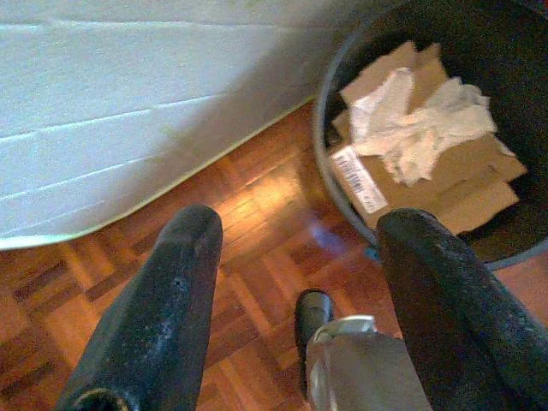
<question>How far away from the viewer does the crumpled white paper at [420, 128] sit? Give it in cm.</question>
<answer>46.0 centimeters</answer>
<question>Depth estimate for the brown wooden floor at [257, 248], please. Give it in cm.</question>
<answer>64.3 centimeters</answer>
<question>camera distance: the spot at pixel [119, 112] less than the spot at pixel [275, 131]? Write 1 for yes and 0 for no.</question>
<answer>1</answer>
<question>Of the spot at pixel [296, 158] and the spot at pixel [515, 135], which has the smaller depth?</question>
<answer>the spot at pixel [515, 135]</answer>
